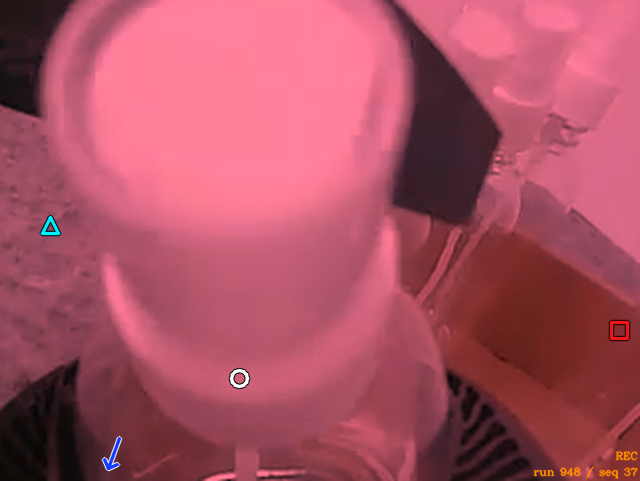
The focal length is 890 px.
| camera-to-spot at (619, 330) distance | 336 millimetres |
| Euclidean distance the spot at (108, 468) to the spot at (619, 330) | 260 millimetres |
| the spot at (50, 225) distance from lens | 304 millimetres |
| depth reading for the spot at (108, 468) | 115 millimetres |
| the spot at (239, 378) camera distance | 83 millimetres |
